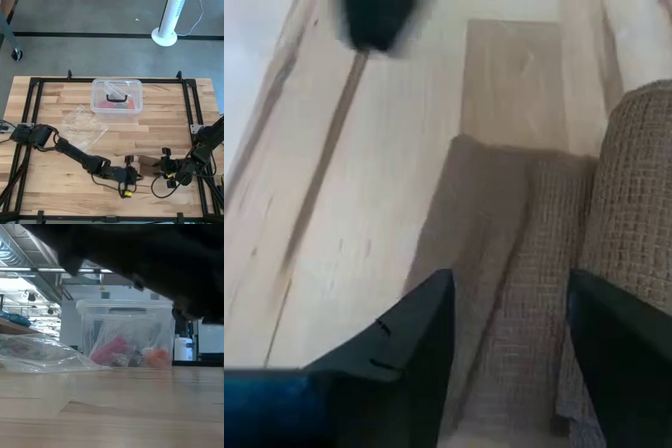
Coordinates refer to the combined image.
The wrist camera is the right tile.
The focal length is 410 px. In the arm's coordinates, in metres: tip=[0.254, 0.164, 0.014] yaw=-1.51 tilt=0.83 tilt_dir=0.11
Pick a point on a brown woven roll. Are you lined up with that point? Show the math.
Brown woven roll: pixel (666, 187)
Going straight down, the gripper lands at: (513, 310)
Offset right in the picture ≈ 0.043 m
Offset up in the picture ≈ 0.026 m
Picture right, in the arm's axes = (cos(yaw), sin(yaw)) = (cos(-1.51), sin(-1.51)) = (0.061, -0.998)
Picture up, in the arm's axes = (-sin(yaw), cos(yaw)) = (0.998, 0.061)
Move = offset right × picture right + offset up × picture up = 0.043 × (0.061, -0.998) + 0.026 × (0.998, 0.061) = (0.029, -0.041) m
Goal = tip + move = (0.254, 0.164) + (0.029, -0.041) = (0.283, 0.123) m
Distance to move = √(0.029² + (-0.041)²) = 0.050 m
Lined up (within 0.02 m)? 0.050 ≥ 0.02, so no
